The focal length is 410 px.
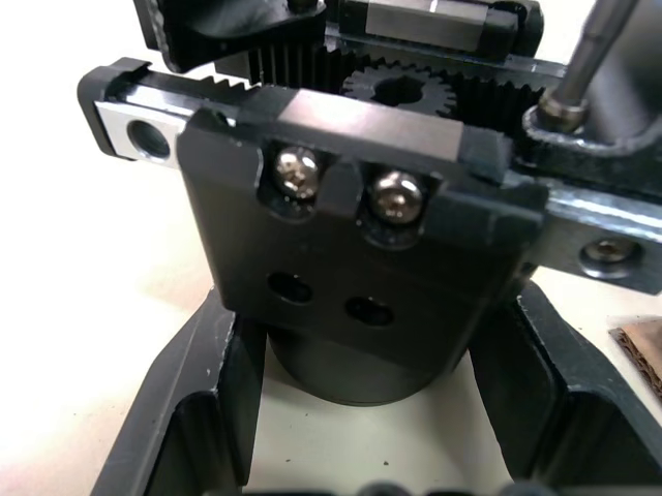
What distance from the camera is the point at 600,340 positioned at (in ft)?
0.331

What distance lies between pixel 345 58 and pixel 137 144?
35 millimetres

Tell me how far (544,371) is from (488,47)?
1.99 inches

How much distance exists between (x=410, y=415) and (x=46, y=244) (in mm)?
106

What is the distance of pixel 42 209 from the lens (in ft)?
0.398

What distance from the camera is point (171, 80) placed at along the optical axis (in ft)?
0.199

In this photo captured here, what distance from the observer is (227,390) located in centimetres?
6.0

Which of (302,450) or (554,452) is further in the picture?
(302,450)

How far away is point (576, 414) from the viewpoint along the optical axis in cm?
5.8

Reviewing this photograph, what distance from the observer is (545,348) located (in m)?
0.061

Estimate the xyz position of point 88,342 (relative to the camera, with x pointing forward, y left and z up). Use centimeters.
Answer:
(9.5, 5.6, -2.3)

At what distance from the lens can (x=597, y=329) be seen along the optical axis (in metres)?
0.103

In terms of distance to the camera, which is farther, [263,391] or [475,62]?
[263,391]

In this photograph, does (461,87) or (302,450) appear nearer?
(461,87)

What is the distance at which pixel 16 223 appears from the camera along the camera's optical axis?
0.117 metres

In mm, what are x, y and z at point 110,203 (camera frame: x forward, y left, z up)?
(124, 67, 13)

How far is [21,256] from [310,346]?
9.0cm

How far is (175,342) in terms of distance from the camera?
67 mm

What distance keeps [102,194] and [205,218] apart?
0.309ft

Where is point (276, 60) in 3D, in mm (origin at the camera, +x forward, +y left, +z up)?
(66, 9, 30)
